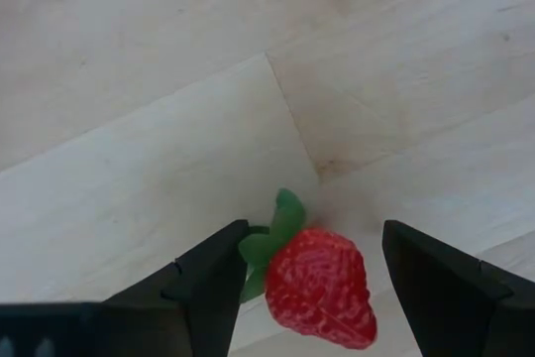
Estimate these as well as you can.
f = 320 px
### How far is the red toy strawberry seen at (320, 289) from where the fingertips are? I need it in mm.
Something like 24 millimetres.

